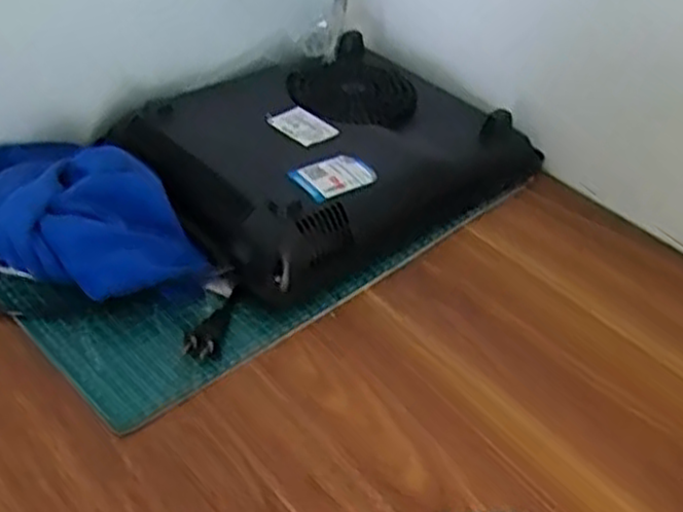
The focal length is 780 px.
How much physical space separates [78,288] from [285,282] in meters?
0.150

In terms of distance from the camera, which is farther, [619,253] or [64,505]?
[619,253]

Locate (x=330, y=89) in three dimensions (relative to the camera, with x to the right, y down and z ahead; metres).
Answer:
(-0.011, -0.165, 0.774)

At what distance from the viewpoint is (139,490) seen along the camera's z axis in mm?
487

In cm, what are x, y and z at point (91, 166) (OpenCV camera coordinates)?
(-19.1, -6.9, 59.7)

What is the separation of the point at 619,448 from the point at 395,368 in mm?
159

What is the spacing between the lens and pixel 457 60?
3.135ft

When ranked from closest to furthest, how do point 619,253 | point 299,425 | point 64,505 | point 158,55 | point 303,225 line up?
point 64,505
point 299,425
point 303,225
point 619,253
point 158,55

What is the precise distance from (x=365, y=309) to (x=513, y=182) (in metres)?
0.241

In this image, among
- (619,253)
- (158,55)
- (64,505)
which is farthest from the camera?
(158,55)

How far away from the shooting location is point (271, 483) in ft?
1.647

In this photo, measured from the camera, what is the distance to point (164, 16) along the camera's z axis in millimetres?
744

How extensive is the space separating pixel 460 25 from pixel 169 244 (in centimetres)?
51.7

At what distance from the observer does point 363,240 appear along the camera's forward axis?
629 millimetres

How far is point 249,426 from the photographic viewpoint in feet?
1.723

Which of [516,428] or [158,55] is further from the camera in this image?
[158,55]

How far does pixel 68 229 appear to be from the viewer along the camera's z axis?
0.564 meters

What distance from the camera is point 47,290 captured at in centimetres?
57.4

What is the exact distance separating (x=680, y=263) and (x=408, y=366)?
0.308m

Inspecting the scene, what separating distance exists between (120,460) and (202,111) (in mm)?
361

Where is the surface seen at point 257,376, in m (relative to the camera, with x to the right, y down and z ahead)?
(-0.059, 0.085, 0.550)

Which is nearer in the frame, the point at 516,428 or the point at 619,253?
the point at 516,428

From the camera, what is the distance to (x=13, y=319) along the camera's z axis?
1.913 feet
